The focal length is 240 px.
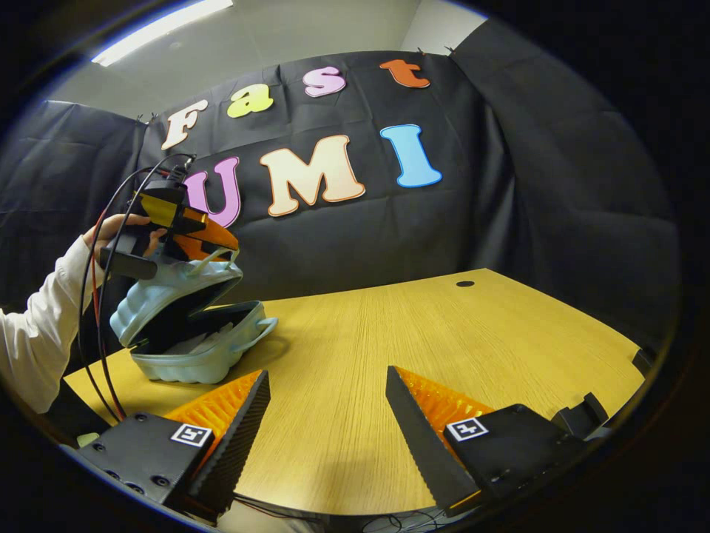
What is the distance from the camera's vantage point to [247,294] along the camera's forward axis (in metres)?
0.925

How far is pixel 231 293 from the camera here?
0.923 m

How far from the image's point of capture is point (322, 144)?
84.9cm

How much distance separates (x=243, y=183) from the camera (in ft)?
2.805

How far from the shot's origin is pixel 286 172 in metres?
0.861

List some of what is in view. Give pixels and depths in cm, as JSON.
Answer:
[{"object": "wooden table", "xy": [445, 333], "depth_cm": 41.0}, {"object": "small pale blue suitcase", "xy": [186, 363], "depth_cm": 28.3}]

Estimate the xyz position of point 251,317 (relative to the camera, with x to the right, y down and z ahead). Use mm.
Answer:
(-219, 124, 460)

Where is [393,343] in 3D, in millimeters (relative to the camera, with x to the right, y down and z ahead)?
(74, 160, 415)

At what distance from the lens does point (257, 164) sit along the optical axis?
84.9cm

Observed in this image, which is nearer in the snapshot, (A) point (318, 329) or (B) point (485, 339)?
(B) point (485, 339)

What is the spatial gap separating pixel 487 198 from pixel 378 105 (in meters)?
0.656

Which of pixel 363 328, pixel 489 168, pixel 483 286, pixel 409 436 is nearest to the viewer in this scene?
pixel 409 436

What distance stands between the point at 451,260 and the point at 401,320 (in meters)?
0.494

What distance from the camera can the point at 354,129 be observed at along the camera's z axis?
0.838 metres

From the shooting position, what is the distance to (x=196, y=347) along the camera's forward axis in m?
0.443

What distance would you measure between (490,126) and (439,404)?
4.003 ft

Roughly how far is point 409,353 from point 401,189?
708 mm

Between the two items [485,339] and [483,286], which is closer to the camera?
[485,339]
